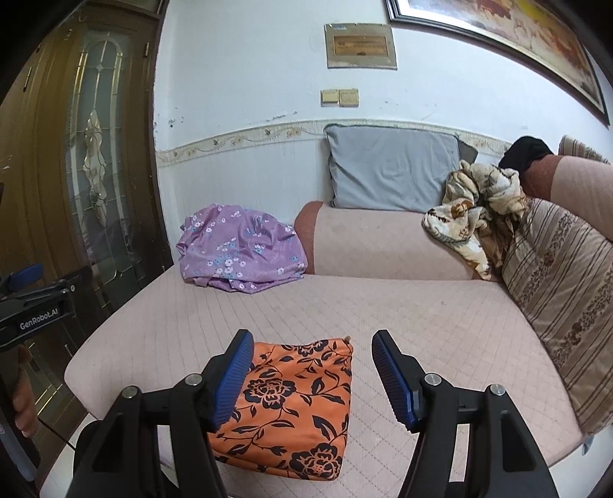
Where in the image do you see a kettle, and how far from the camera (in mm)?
no kettle in view
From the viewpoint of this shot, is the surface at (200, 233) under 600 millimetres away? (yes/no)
no
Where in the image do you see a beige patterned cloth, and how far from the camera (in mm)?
(475, 211), 616 millimetres
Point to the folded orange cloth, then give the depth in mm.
(295, 406), 277 millimetres
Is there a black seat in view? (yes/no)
no
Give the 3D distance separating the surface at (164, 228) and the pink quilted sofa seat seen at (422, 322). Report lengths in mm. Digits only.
1217
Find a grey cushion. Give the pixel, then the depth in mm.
(391, 169), 747 millimetres
